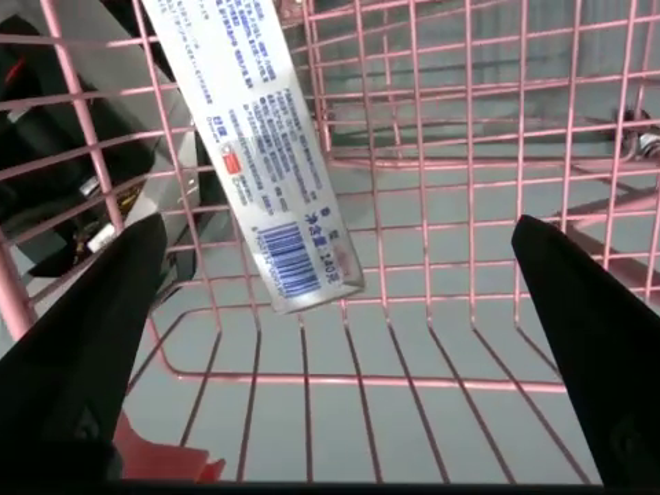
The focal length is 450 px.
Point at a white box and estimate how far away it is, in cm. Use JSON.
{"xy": [263, 164], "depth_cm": 17.0}
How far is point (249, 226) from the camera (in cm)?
18.1
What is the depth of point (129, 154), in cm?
65.6
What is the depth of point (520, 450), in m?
1.05
